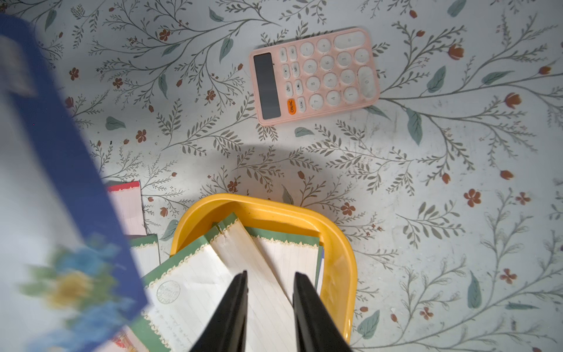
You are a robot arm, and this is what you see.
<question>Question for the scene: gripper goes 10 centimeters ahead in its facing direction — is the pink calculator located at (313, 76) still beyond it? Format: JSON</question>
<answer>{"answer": true}</answer>
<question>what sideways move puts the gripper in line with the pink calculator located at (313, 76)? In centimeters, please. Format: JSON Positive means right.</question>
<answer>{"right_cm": 4.4}</answer>
